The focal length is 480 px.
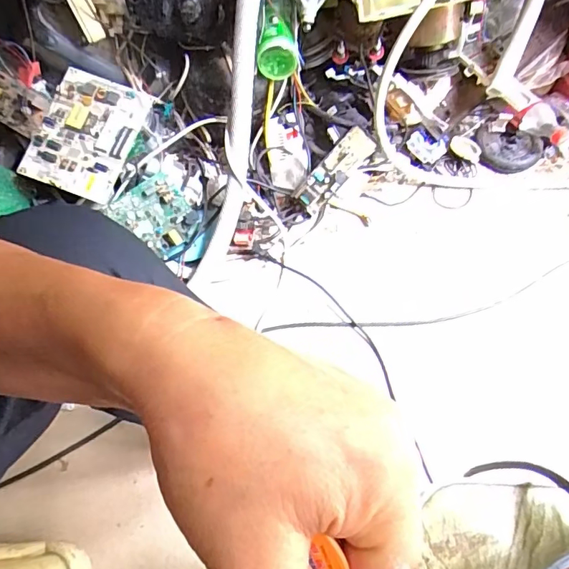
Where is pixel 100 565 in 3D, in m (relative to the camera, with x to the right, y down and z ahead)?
(-0.259, 0.395, 0.671)

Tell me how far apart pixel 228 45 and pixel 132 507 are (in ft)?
2.494

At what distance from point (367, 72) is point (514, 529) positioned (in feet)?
2.750

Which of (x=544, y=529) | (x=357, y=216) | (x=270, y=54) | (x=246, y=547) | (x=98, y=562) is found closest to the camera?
(x=246, y=547)

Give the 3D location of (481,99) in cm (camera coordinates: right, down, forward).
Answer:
(39.0, -36.6, 94.2)

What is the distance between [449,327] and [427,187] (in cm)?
30.2

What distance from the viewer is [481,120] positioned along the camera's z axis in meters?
1.004

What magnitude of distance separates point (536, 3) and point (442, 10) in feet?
0.608

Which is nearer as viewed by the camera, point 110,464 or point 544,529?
point 544,529

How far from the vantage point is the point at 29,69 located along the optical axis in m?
0.706

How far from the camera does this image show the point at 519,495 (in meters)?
0.283

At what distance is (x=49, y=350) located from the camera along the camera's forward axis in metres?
0.185

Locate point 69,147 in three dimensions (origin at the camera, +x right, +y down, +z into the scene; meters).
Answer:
(-0.341, -0.217, 0.756)

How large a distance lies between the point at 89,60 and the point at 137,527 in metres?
0.778

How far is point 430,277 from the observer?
0.880 m

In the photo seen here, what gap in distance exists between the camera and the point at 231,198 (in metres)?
0.881

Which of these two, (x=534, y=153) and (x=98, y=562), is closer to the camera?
(x=98, y=562)

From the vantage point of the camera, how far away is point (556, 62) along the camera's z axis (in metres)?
0.944

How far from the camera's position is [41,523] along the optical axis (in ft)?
2.269

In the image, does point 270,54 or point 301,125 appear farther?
point 301,125

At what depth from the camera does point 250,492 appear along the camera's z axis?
13.8 centimetres

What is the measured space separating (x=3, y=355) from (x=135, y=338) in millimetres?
80

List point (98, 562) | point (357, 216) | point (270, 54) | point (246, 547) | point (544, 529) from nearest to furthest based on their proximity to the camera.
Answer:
point (246, 547), point (544, 529), point (98, 562), point (270, 54), point (357, 216)
